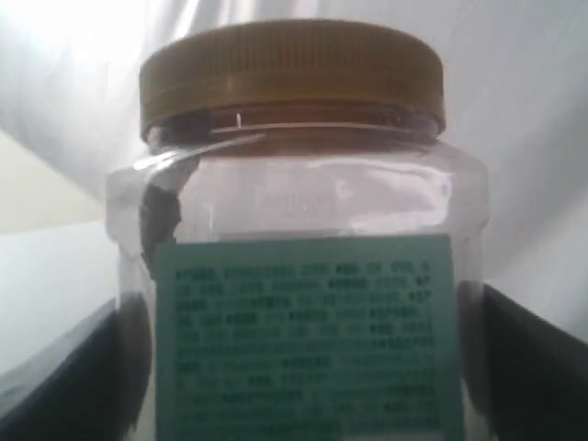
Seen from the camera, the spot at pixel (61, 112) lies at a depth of 150.0 cm.
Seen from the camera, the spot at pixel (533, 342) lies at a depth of 8.5 cm.
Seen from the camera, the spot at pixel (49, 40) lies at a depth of 150.1 cm.
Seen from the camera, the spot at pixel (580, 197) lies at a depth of 63.1 cm.
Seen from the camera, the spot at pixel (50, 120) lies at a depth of 154.6 cm.
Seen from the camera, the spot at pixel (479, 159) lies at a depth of 69.2 cm.
